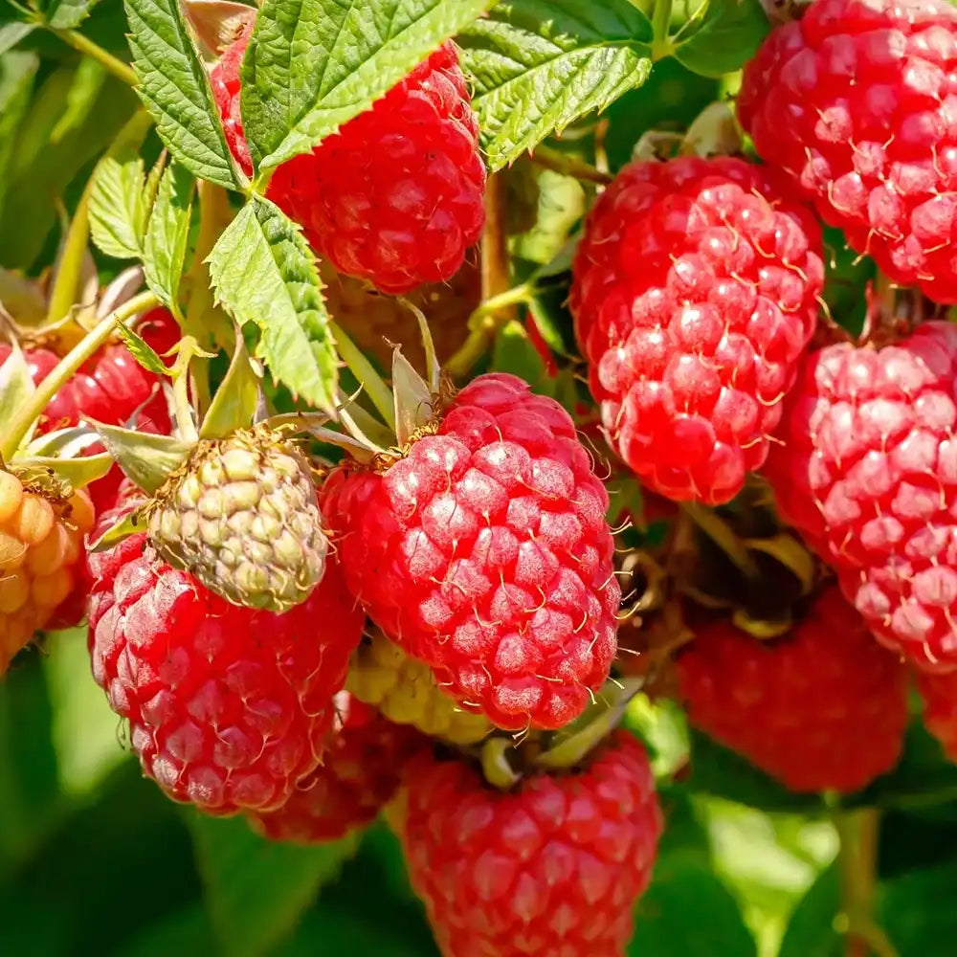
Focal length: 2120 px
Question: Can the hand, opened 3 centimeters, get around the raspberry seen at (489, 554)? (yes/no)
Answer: Yes

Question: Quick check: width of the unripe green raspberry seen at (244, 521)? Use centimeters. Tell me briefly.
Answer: Around 1.2 centimeters, I'd say.

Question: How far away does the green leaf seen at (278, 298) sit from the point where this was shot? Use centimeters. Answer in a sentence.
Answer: The green leaf seen at (278, 298) sits about 15.3 centimeters away.

